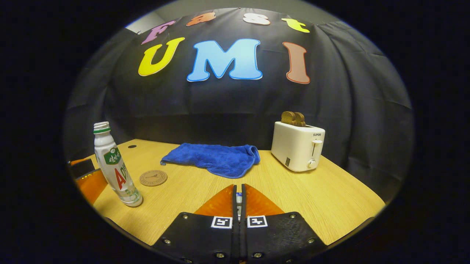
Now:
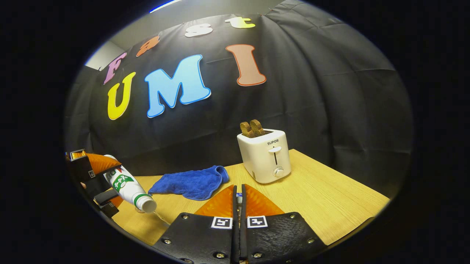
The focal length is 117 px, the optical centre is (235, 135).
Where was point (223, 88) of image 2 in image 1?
[272, 76]
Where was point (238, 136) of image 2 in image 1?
[278, 123]
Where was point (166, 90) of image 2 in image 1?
[216, 60]
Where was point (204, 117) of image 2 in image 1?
[248, 97]
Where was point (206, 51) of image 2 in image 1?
[263, 40]
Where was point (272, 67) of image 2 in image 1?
[316, 73]
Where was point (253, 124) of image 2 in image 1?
[297, 115]
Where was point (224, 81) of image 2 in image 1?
[275, 70]
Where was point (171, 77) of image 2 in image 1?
[224, 50]
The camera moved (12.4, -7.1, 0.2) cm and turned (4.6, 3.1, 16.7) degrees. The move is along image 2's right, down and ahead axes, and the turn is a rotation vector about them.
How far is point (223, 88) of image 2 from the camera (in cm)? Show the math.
Match in image 1: (272, 76)
Lens distortion: too large to triangulate
Depth ≈ 52.7 cm
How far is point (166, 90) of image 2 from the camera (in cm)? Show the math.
Match in image 1: (216, 60)
Lens distortion: too large to triangulate
Depth ≈ 47.9 cm
